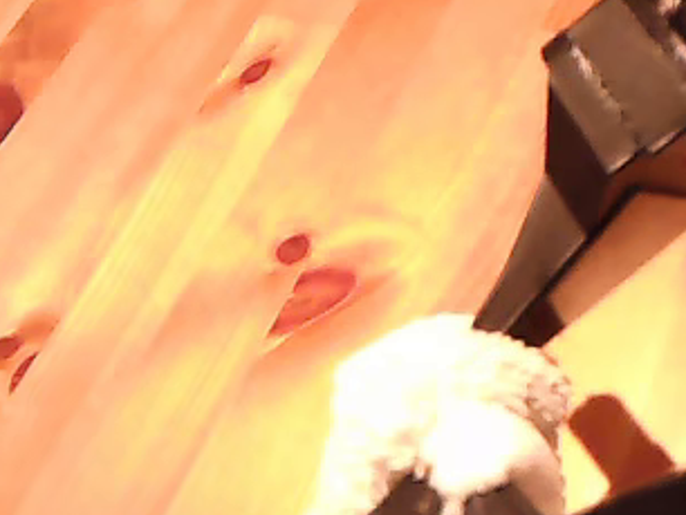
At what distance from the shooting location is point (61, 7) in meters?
0.554

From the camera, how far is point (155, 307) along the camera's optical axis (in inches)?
16.71

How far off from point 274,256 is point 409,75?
104 mm

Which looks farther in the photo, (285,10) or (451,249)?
(285,10)

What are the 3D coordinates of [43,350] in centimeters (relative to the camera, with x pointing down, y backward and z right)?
(3.9, -43.1, -12.3)

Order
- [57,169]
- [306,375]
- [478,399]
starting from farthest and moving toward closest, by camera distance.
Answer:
1. [57,169]
2. [306,375]
3. [478,399]

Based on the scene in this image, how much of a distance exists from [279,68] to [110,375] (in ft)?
0.534

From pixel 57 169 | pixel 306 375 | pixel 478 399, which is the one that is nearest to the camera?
pixel 478 399

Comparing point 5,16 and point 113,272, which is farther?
point 5,16

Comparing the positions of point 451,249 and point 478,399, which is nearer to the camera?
point 478,399

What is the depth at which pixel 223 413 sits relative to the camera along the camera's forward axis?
0.387 metres

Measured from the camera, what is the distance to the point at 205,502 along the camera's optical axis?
0.369 m

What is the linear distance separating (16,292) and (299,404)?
151 millimetres

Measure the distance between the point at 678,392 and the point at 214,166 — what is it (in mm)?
228

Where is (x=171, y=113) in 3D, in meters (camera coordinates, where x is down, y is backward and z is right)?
(-0.068, -0.484, -0.080)

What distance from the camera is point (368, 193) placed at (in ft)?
1.380

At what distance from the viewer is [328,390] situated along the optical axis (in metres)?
0.376

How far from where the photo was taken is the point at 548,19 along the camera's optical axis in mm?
441

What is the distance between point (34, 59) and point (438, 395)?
0.449 metres

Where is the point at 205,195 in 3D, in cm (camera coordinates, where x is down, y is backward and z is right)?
(-2.7, -44.9, -6.0)

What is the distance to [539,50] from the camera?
43.3 centimetres

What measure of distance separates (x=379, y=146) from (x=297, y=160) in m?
0.038

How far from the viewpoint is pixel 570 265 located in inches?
7.42
